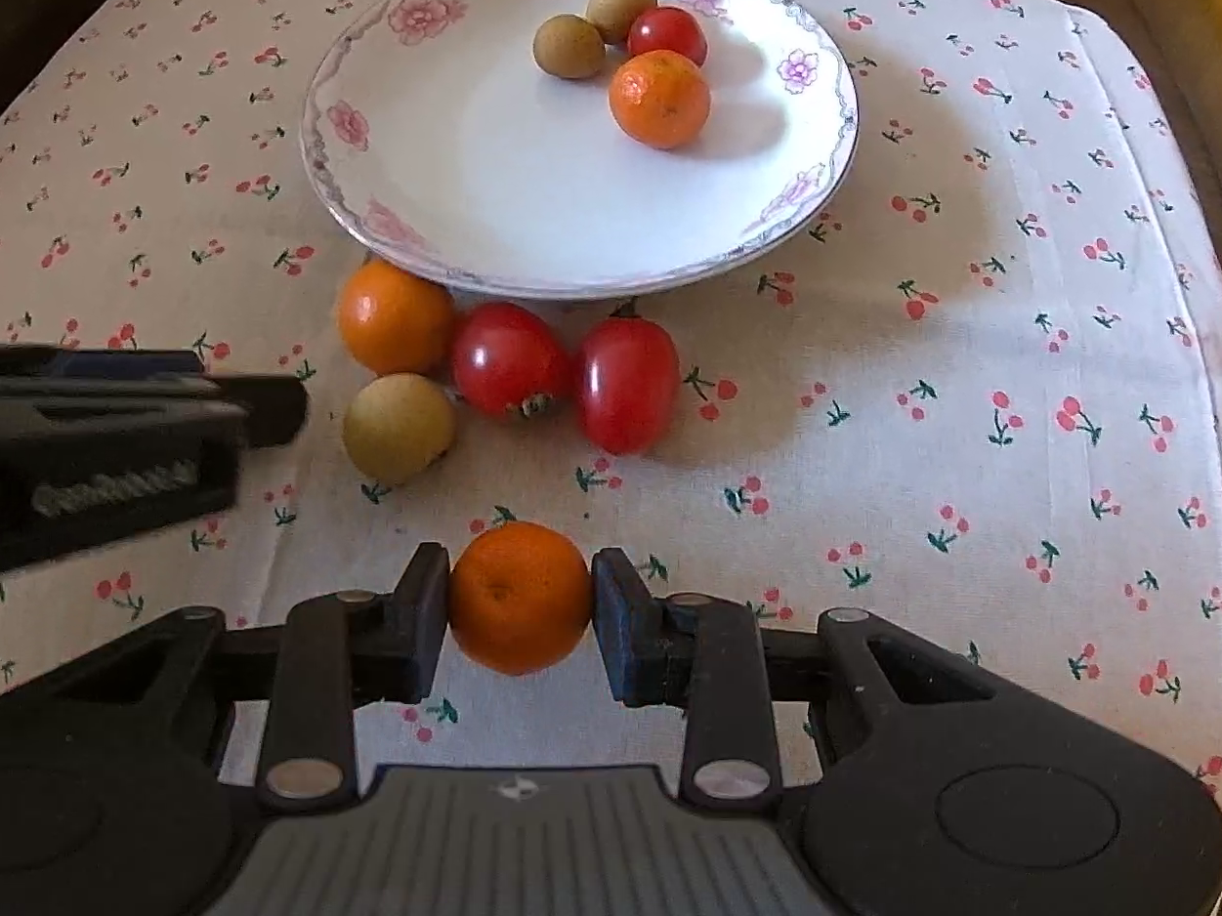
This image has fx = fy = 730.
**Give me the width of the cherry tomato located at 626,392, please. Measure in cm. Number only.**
2.7

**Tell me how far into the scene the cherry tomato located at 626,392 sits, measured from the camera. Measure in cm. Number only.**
18.2

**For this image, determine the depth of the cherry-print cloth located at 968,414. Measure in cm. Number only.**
18.7

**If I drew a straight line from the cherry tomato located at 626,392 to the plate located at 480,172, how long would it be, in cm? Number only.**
10.2

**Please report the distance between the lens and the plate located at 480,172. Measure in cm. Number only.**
23.9

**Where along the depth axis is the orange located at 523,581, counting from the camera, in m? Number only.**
0.133

